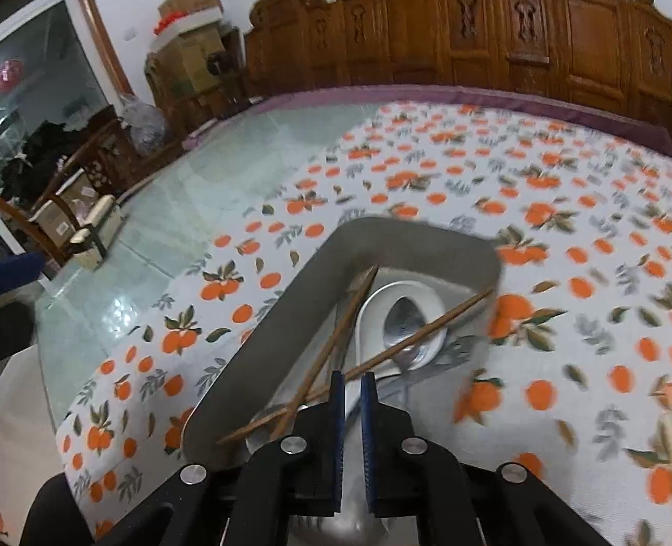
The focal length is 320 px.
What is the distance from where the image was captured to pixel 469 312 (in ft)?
0.706

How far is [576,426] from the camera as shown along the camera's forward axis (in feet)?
0.448

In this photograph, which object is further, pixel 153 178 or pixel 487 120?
pixel 153 178

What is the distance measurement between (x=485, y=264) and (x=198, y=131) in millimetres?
1643

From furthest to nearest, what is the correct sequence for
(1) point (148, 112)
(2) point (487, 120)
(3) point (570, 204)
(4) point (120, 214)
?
1. (1) point (148, 112)
2. (4) point (120, 214)
3. (2) point (487, 120)
4. (3) point (570, 204)

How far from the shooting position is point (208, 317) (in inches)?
11.43

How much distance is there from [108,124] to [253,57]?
1.014 m

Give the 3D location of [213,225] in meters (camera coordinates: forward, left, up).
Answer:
(0.431, 0.174, 0.070)

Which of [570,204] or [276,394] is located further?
[570,204]

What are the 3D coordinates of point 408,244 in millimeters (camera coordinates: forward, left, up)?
(237, -54, 22)

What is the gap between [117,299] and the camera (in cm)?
38.5

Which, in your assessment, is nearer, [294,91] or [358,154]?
[358,154]

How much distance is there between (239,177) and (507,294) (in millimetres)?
470

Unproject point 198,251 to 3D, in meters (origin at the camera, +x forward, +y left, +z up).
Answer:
(0.395, 0.181, 0.031)

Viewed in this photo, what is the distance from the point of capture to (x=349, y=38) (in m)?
1.169

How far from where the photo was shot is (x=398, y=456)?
0.071 m

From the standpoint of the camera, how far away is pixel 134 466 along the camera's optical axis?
0.631 feet

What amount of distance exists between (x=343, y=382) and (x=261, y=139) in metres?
0.662

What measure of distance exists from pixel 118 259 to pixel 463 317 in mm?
548

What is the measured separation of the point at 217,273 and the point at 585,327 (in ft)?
1.149

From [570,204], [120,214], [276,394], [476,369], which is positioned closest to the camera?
[476,369]

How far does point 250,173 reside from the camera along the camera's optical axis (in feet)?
1.731

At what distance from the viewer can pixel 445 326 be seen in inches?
7.81
